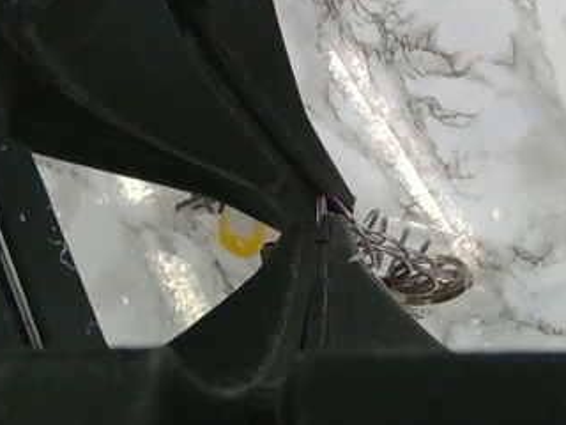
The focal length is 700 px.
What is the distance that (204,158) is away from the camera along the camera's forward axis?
12.9cm

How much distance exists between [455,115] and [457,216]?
5.3 centimetres

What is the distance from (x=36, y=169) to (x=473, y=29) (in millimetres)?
249

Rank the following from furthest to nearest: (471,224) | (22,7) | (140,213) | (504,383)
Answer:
(140,213) → (471,224) → (22,7) → (504,383)

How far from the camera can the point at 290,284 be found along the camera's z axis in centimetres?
10.5

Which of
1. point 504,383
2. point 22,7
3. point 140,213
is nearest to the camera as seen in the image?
point 504,383

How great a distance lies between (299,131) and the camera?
5.78 inches

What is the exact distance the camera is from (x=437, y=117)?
0.351 meters

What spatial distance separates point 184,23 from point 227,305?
46 millimetres

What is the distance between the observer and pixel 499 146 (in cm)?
34.3

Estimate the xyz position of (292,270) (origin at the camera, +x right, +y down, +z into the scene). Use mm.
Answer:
(2, 9, 111)

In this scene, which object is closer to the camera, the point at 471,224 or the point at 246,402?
the point at 246,402

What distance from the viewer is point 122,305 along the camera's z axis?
14.38 inches

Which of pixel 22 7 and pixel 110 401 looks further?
pixel 22 7

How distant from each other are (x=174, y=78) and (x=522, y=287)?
0.261m

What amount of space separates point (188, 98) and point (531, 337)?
0.845 feet

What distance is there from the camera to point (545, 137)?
0.339 m

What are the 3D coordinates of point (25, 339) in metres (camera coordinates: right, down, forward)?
(-0.130, 0.063, 0.374)

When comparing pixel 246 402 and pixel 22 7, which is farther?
pixel 22 7

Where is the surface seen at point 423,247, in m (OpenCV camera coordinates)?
(0.070, 0.017, 0.341)

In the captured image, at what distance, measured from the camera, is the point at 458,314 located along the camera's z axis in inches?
13.08

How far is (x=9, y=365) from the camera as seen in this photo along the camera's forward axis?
0.037 m

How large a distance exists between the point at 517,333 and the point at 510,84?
0.125m
